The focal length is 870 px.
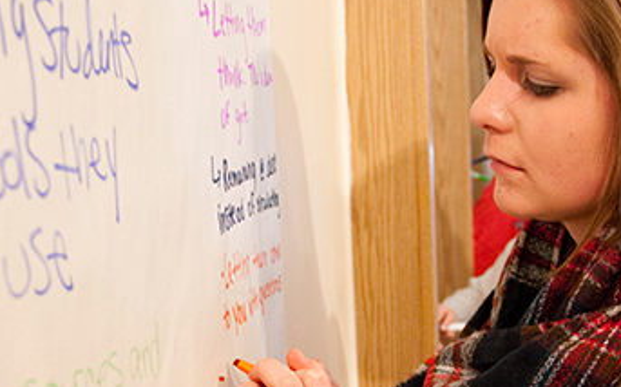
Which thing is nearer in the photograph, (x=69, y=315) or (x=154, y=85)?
(x=69, y=315)

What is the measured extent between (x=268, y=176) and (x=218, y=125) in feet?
0.52

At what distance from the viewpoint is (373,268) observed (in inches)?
51.6

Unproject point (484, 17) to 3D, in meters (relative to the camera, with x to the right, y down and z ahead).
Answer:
(0.19, -0.19, 0.96)

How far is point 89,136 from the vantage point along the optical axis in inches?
17.1

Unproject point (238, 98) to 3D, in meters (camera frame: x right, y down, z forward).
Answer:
(-0.06, -0.08, 0.72)

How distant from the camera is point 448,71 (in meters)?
2.64

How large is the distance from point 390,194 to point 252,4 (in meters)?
0.56

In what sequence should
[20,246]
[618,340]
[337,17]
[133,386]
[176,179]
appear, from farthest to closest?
[337,17], [618,340], [176,179], [133,386], [20,246]

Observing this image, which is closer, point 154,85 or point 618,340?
point 154,85

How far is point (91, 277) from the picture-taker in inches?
16.7

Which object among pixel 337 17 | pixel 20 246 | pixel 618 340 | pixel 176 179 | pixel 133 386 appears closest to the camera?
pixel 20 246

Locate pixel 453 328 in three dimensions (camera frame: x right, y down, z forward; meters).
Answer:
(0.36, 0.34, 2.14)

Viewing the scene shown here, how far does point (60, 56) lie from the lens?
1.35 ft

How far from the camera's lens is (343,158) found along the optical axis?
1.27 meters

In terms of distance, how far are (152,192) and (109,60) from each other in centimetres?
8

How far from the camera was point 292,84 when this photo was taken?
3.23 ft

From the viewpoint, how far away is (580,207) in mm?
787

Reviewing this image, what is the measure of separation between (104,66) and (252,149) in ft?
1.00

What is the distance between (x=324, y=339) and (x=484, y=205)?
1922 millimetres

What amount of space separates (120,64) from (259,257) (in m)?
0.33

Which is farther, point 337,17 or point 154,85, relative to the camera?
point 337,17

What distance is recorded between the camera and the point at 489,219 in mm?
2839
